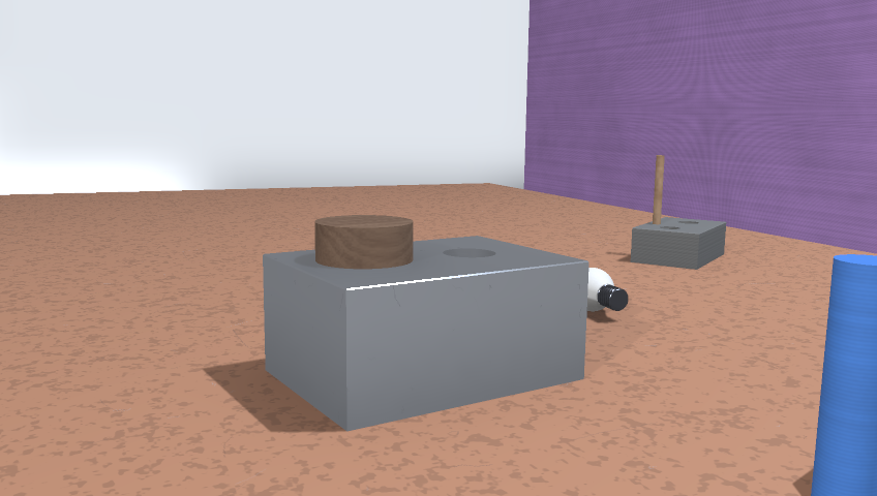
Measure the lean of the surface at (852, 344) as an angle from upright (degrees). 0
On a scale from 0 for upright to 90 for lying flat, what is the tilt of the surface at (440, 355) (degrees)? 0
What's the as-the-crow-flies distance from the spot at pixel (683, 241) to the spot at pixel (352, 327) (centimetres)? 35.8
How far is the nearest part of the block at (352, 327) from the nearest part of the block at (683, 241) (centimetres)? 23.3
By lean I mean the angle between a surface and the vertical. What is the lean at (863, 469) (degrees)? 0
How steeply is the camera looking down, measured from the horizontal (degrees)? 9
